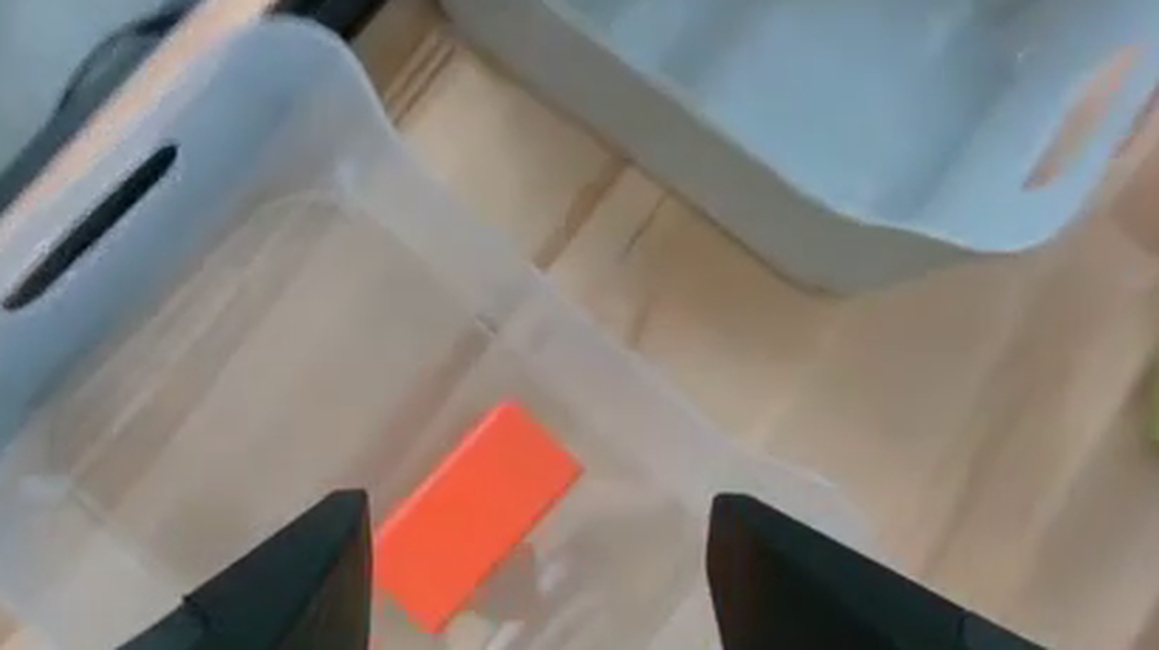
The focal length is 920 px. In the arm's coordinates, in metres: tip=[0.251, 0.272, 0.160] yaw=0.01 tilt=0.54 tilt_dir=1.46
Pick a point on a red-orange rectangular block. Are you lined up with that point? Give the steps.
Red-orange rectangular block: at (448, 538)
Spot straight below the gripper: (484, 547)
Gap right in the picture ~ -0.010 m
Gap up in the picture ~ 0.003 m
Picture right, in the arm's axes = (cos(yaw), sin(yaw)) = (cos(0.01), sin(0.01)) = (1.000, 0.010)
Picture up, in the arm's axes = (-sin(yaw), cos(yaw)) = (-0.010, 1.000)
Move = gap right * picture right + gap up * picture up = -0.010 * (1.000, 0.010) + 0.003 * (-0.010, 1.000) = (-0.010, 0.003) m
Target = tip + move = (0.251, 0.272) + (-0.010, 0.003) = (0.241, 0.275) m
Length of the move = sqrt((-0.010)**2 + 0.003**2) = 0.010 m
Lined up (within 0.02 m)? 0.010 < 0.02, so yes
